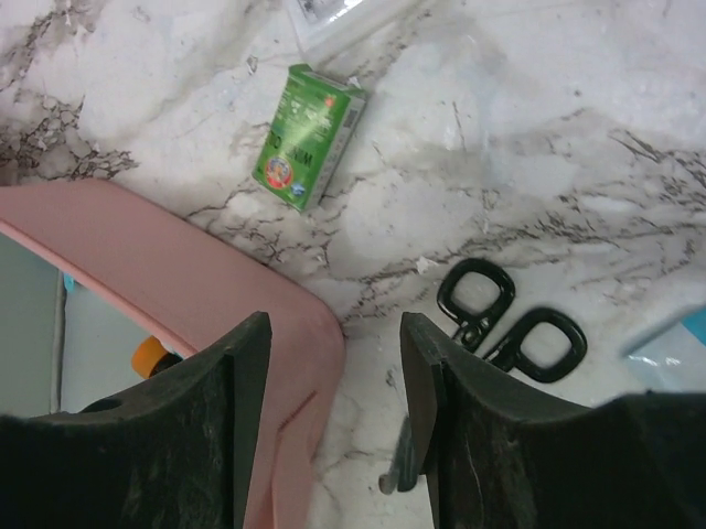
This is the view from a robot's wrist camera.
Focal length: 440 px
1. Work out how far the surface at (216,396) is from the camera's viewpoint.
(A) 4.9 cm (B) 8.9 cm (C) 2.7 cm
(B)
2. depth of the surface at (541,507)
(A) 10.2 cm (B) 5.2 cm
(B)
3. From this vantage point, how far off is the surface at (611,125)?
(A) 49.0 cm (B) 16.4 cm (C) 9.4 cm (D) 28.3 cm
(B)
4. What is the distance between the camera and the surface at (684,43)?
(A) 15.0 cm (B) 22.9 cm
(A)
